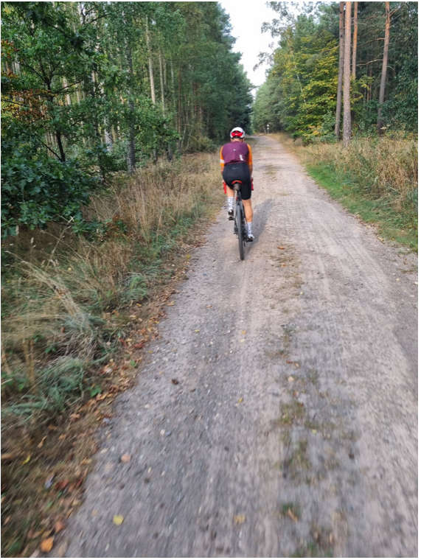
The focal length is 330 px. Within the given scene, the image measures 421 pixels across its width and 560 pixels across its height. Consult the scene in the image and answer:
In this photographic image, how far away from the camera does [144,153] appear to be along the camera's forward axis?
1434 centimetres

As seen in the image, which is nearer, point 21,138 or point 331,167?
point 21,138

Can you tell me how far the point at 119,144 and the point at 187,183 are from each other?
4382 millimetres

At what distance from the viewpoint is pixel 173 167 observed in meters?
13.0

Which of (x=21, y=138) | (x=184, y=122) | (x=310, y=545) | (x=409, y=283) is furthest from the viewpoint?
(x=184, y=122)

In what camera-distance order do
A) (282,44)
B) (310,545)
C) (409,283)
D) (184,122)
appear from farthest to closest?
(282,44) → (184,122) → (409,283) → (310,545)

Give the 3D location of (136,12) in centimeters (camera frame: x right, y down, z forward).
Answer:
(-214, -778, 959)

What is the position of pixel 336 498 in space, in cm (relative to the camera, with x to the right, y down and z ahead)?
(78, 135, 205)

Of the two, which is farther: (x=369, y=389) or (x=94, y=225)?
(x=94, y=225)

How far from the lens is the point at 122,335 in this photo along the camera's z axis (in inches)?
156

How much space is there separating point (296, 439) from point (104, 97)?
8.67 meters

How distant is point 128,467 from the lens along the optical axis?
243cm

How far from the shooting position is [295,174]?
14844mm

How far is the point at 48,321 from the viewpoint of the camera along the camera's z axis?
12.3 feet

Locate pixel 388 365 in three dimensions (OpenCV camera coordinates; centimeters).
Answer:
(169, 82, 315)

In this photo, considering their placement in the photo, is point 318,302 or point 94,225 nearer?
point 318,302

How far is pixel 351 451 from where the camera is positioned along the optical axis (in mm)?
2346

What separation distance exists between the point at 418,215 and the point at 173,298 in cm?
509

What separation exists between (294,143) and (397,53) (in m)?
11.0

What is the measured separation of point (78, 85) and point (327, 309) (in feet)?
33.4

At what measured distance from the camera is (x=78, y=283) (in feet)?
15.0

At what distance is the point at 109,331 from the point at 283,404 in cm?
220

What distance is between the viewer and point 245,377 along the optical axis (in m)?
3.20
